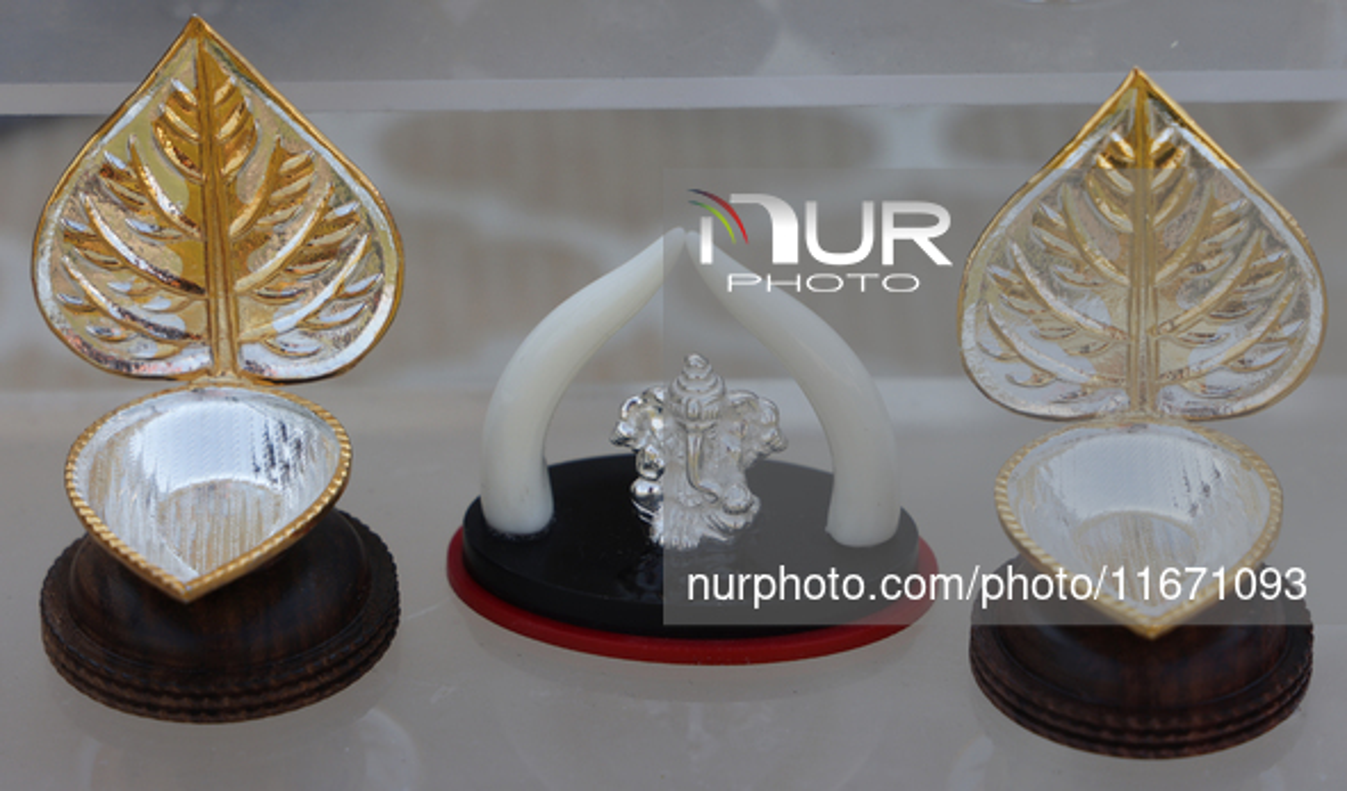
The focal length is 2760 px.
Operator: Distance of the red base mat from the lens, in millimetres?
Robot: 478 mm
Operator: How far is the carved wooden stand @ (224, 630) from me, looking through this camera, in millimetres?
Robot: 460 mm
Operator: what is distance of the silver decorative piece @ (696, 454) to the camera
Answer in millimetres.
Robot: 487 mm
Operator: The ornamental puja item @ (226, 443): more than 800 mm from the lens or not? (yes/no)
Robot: No
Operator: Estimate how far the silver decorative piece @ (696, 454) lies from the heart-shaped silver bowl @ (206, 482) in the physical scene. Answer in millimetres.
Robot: 88 mm
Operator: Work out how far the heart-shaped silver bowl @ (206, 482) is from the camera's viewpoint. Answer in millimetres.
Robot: 492 mm
